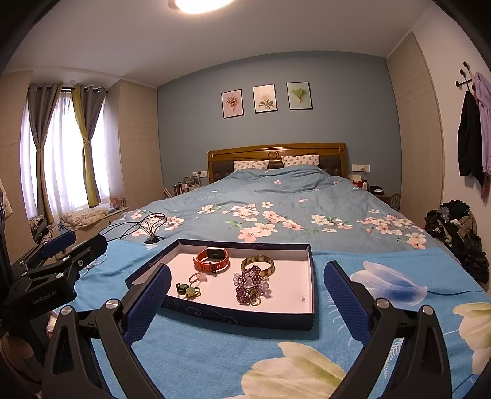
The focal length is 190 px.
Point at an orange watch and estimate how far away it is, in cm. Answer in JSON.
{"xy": [217, 254], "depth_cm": 37.9}
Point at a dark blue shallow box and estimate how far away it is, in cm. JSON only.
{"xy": [288, 306], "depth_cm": 23.7}
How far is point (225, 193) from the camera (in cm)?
132.5
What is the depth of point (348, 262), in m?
0.312
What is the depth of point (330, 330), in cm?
18.1
